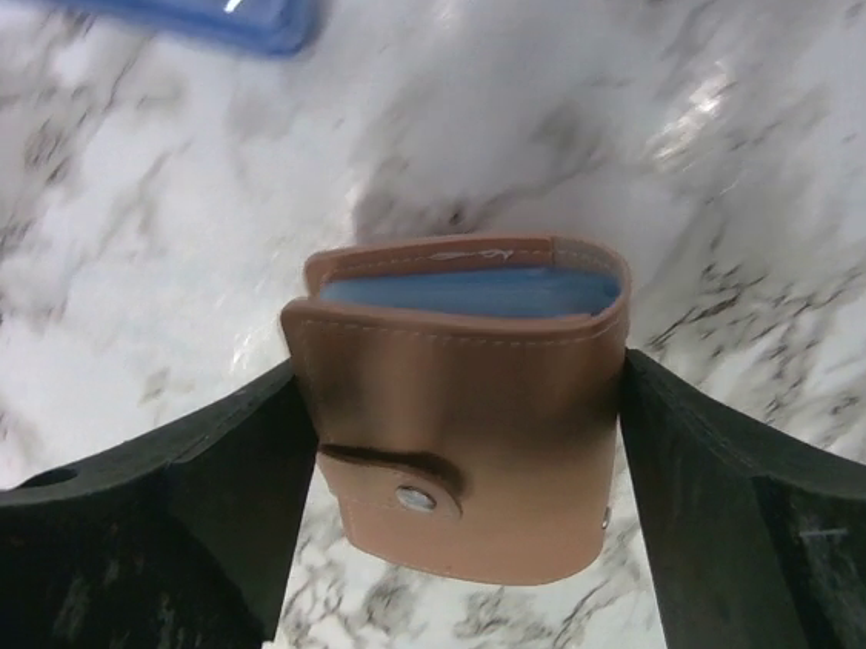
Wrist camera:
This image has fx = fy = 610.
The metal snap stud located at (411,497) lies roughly 3.4 cm from the fingertips.
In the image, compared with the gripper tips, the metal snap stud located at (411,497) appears lower.
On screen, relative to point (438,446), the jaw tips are higher.
